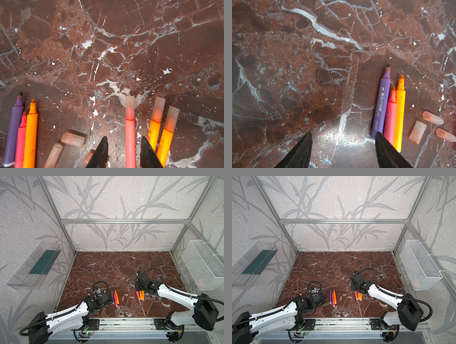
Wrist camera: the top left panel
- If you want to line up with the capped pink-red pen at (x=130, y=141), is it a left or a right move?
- Right
